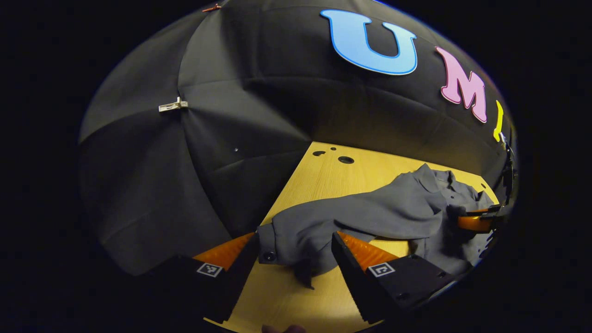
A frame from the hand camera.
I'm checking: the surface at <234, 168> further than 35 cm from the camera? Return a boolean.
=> true
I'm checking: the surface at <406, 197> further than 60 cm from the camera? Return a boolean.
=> false
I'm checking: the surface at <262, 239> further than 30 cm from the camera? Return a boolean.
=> false
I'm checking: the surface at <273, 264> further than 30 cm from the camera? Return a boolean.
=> false
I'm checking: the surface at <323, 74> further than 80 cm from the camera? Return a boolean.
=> false
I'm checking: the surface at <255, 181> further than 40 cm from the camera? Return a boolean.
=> true
